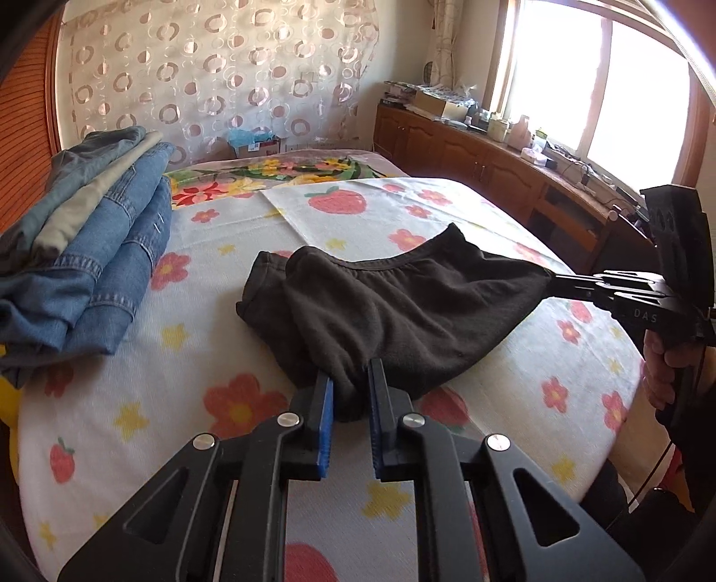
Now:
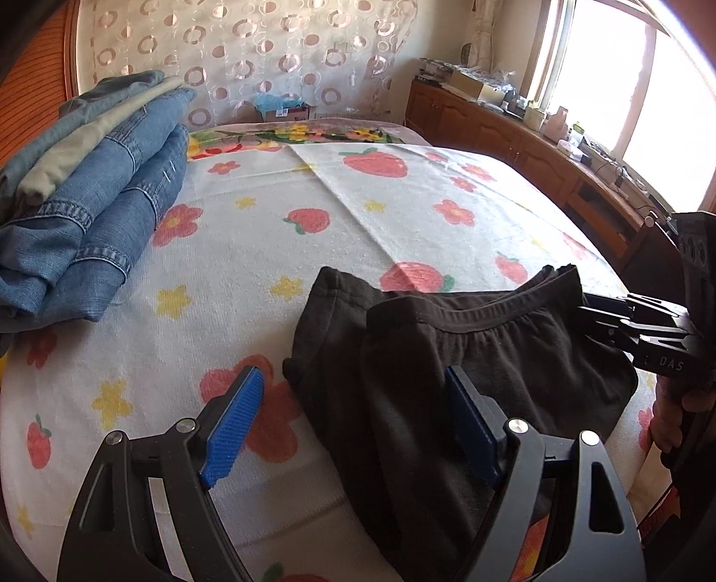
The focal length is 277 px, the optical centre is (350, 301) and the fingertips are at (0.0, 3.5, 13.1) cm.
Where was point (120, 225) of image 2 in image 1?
[124, 275]
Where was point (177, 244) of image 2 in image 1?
[172, 288]
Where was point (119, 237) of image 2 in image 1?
[125, 285]
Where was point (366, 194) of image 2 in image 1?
[329, 234]
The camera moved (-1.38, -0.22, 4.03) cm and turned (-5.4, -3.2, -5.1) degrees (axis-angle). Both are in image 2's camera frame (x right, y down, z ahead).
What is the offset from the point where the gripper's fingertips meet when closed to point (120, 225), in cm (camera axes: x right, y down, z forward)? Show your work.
Same point in image 1: (124, 275)
Lens distortion: too large to triangulate
Depth ≈ 13.1 cm
Right of the camera ≈ -15.3 cm
Down from the camera ≈ -5.0 cm
Offset = (right, down, depth) − fingertips = (-15.3, -5.0, 13.1) − (0.0, 3.5, 13.1) = (-15.3, -8.5, 0.0) cm
Between the fingers? no
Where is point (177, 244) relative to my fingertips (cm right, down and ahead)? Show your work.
Same point in image 1: (172, 288)
Lens distortion: too large to triangulate
Depth ≈ 17.7 cm
Right of the camera ≈ -13.1 cm
Down from the camera ≈ -4.3 cm
Offset = (right, down, depth) − fingertips = (-13.1, -4.3, 17.7) − (0.0, 3.5, 13.1) = (-13.1, -7.8, 4.6) cm
Between the fingers? no
